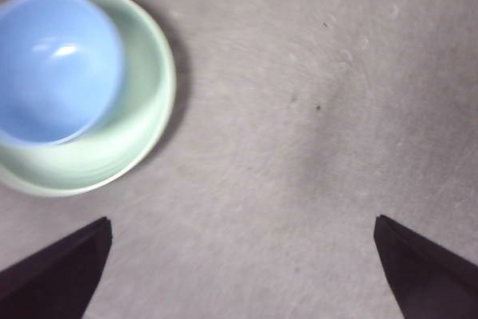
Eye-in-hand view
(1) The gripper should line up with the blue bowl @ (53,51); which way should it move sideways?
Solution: Left.
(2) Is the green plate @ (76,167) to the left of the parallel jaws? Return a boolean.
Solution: True
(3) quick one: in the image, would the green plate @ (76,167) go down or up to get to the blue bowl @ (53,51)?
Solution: Up.
